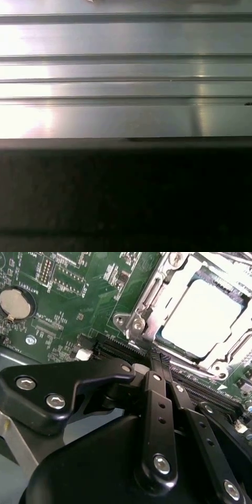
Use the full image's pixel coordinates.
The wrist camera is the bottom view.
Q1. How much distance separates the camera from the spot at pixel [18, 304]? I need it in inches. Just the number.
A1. 5.5

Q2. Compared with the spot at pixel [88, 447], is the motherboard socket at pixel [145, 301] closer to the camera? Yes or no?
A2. No

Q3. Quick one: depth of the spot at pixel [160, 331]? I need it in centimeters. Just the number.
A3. 14.4

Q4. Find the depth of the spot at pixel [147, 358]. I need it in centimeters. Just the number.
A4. 15.1

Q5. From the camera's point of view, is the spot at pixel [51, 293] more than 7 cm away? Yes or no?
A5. Yes

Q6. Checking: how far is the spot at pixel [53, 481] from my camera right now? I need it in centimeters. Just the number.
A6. 5.3

